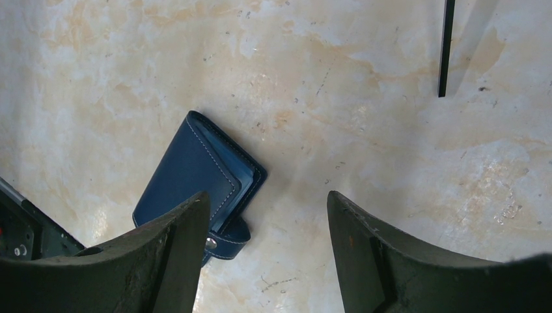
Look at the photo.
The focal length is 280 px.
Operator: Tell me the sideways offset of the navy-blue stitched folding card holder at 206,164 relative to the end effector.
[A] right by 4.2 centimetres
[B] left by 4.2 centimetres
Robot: B
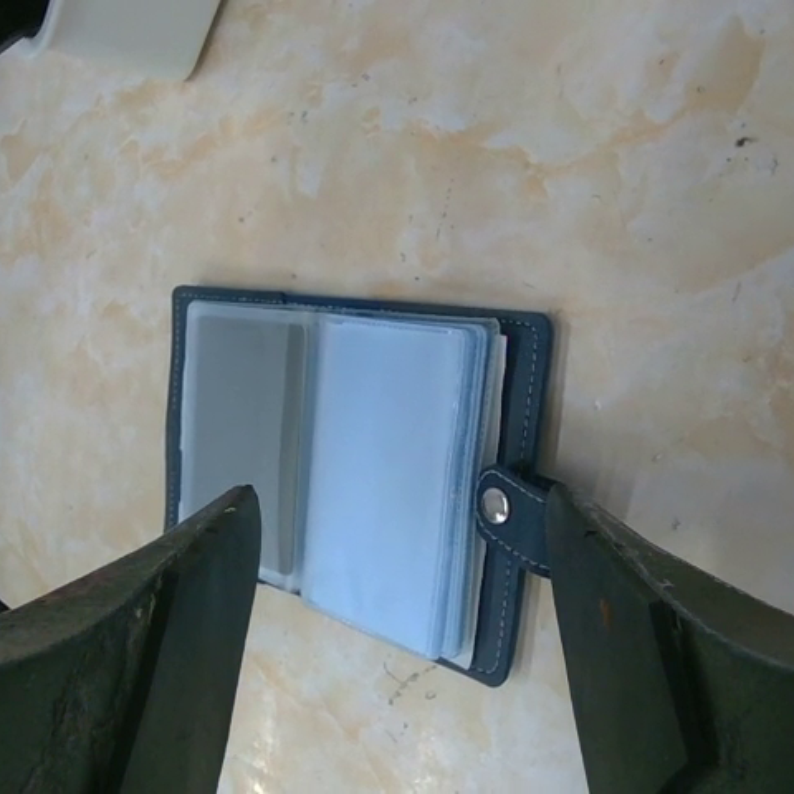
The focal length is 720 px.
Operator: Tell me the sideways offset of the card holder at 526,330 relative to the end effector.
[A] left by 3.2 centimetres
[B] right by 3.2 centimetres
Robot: B
